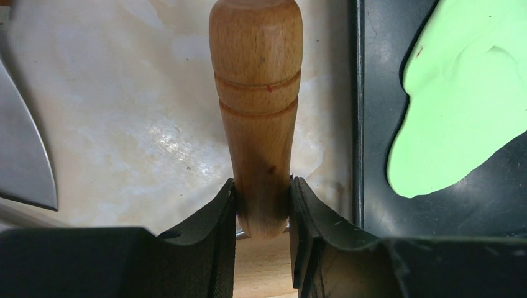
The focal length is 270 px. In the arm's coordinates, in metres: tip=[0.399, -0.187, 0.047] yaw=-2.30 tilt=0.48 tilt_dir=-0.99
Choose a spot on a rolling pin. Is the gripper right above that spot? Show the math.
Rolling pin: pixel (256, 93)
Where the gripper would land: (267, 183)
Offset right in the image ≈ -0.009 m
Offset up in the image ≈ 0.059 m
Image right, in the arm's axes = (cos(yaw), sin(yaw)) = (cos(-2.30), sin(-2.30)) = (-0.666, -0.746)
Image up, in the arm's axes = (-sin(yaw), cos(yaw)) = (0.746, -0.666)
Move = offset right · image right + offset up · image up = -0.009 · (-0.666, -0.746) + 0.059 · (0.746, -0.666) = (0.050, -0.033) m
Goal = tip + move = (0.399, -0.187) + (0.050, -0.033) = (0.449, -0.220) m
Length of the move = √(0.050² + (-0.033)²) = 0.060 m
Lined up (within 0.02 m)? 0.060 ≥ 0.02, so no
